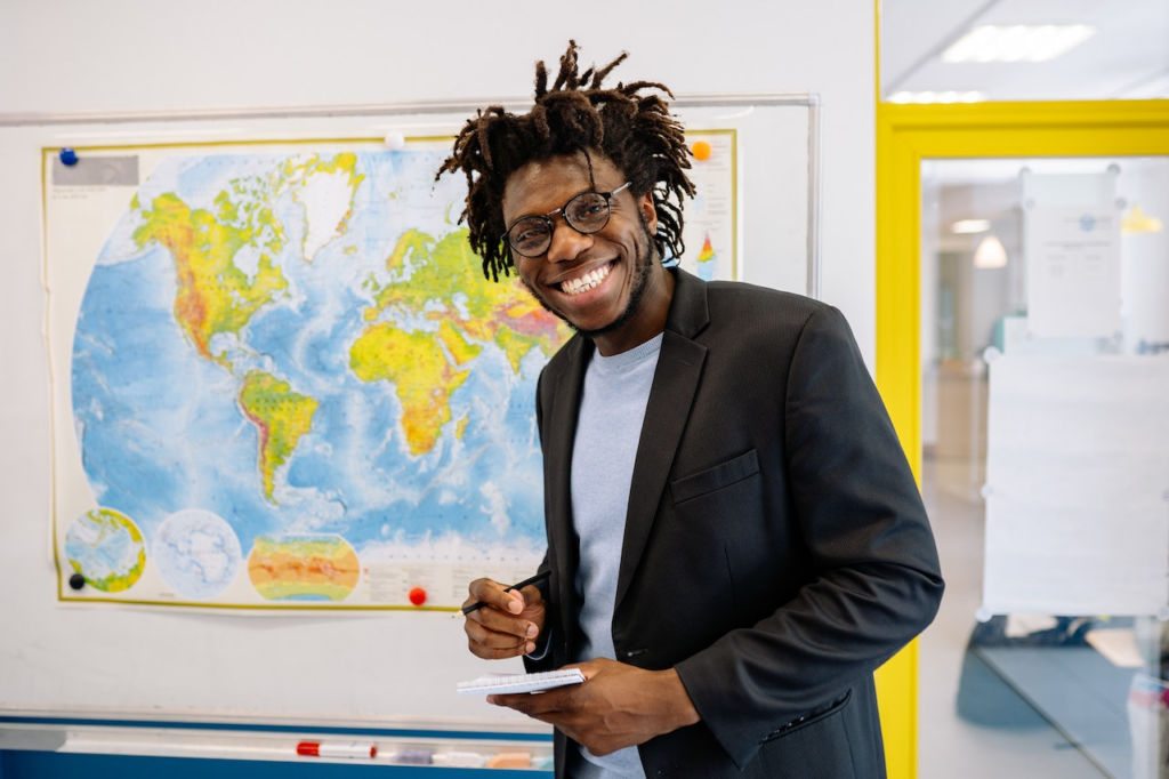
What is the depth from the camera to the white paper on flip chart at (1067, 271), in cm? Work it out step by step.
Opposite edges: (1073, 204), (1073, 337)
True span across the line of sight: about 34.6 cm
Span in the image = 337 - 204 = 133 px
Focal length: about 720 px
Distance = focal length * true span / span in the image = 720 * 34.6 / 133 = 187.3 cm
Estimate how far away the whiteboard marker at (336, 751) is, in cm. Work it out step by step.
Opposite edges: (295, 748), (376, 751)
True span across the line of sight: about 21.9 cm
Span in the image = sqrt((376 - 295)^2 + (751 - 748)^2) = 81 px
Distance = focal length * true span / span in the image = 720 * 21.9 / 81 = 194.7 cm
